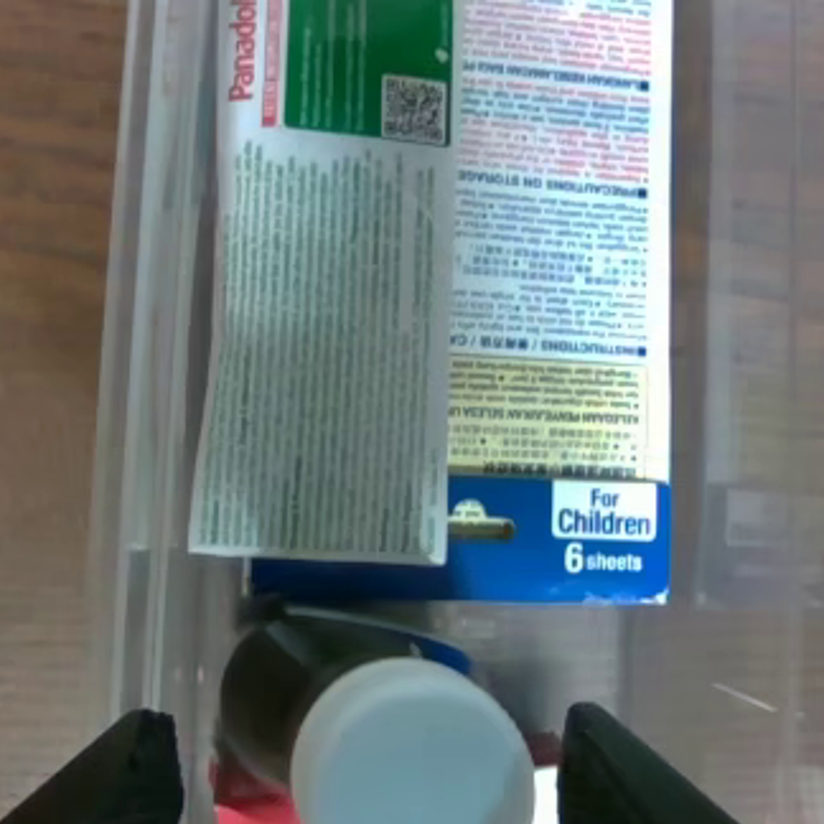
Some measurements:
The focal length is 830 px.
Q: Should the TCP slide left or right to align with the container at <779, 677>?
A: Hmm, right.
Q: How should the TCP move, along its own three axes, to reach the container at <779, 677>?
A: It's 12.1 cm right, 8.3 cm down and 10.8 cm forward.
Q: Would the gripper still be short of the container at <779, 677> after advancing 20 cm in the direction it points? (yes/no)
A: No.
